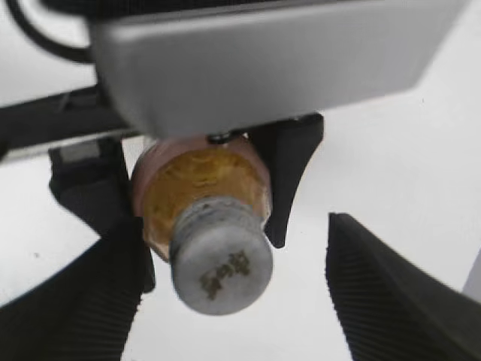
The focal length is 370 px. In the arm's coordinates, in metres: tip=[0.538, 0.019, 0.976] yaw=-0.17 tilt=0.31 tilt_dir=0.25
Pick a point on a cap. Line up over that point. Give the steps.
Cap: pixel (219, 265)
Spot straight below the gripper: (238, 243)
Gap right in the picture ~ -0.011 m
Gap up in the picture ~ 0.003 m
Picture right, in the arm's axes = (cos(yaw), sin(yaw)) = (cos(-0.17), sin(-0.17)) = (0.986, -0.169)
Picture up, in the arm's axes = (-sin(yaw), cos(yaw)) = (0.169, 0.986)
Move = gap right * picture right + gap up * picture up = -0.011 * (0.986, -0.169) + 0.003 * (0.169, 0.986) = (-0.010, 0.005) m
Target = tip + move = (0.538, 0.019) + (-0.010, 0.005) = (0.528, 0.024) m
Distance to move = sqrt((-0.010)**2 + 0.005**2) = 0.011 m
Already lined up (within 0.02 m)? 0.011 < 0.02, so yes
